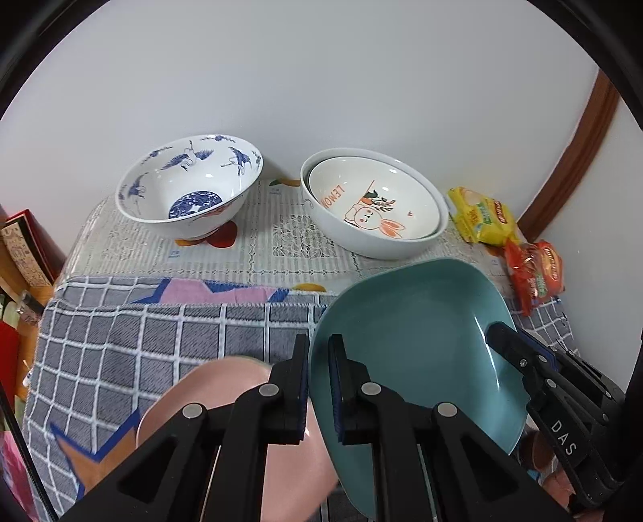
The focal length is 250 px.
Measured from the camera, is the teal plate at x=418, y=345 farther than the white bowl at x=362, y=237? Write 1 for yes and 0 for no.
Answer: 0
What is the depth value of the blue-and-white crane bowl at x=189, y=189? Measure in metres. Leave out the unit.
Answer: 0.301
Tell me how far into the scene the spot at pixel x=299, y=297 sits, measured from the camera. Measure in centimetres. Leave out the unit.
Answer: 24.5
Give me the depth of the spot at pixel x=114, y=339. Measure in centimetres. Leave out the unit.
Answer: 17.7
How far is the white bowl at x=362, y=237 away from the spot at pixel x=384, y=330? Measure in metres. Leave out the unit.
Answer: 0.121
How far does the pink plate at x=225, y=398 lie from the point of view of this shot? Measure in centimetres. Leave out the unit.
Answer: 17.5
